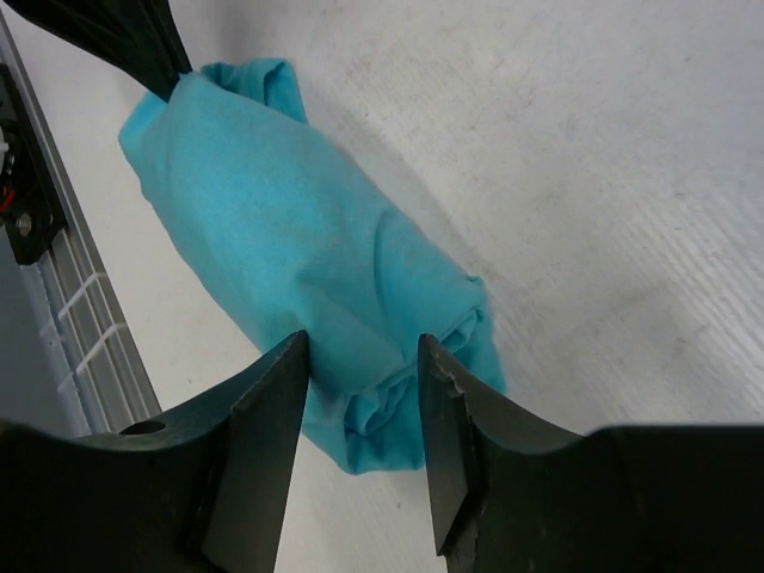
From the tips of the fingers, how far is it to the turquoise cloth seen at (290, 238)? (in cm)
5.1
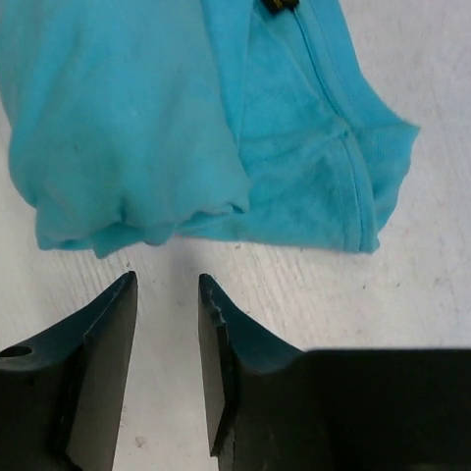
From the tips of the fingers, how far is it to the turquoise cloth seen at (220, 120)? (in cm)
7.3
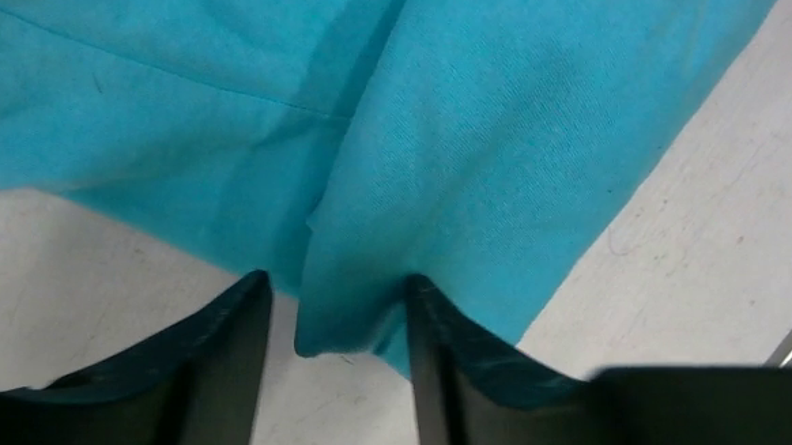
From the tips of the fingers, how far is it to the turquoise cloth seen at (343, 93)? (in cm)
5.3
